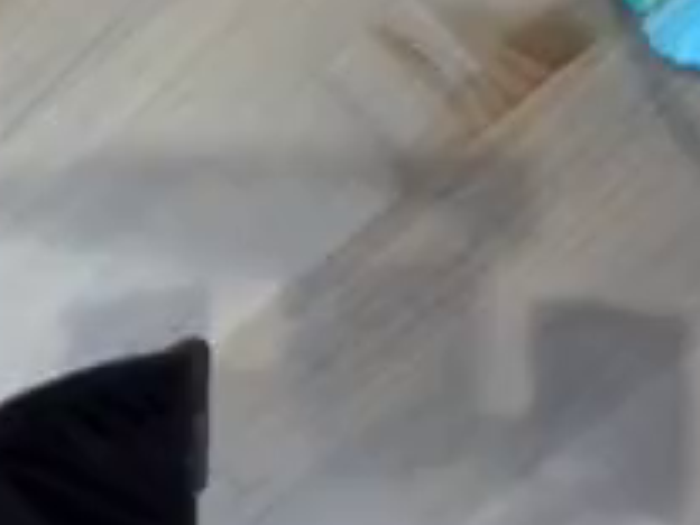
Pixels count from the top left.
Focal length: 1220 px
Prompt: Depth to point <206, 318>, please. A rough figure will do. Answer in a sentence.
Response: The camera is 38 centimeters from point <206, 318>.

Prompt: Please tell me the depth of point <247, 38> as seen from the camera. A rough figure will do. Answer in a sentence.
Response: Point <247, 38> sits about 38 centimeters away.

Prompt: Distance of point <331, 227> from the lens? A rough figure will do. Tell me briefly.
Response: Close to 38 centimeters.

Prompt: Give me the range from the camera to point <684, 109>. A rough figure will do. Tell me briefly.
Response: Roughly 39 centimeters.

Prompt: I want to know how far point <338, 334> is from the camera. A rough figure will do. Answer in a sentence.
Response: It's 38 centimeters away.

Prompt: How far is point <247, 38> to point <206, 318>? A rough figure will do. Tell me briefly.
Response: Roughly 9 centimeters.

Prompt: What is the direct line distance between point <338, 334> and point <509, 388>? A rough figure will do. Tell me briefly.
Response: Approximately 5 centimeters.

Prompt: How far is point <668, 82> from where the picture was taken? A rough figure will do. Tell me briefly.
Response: 39 centimeters or so.

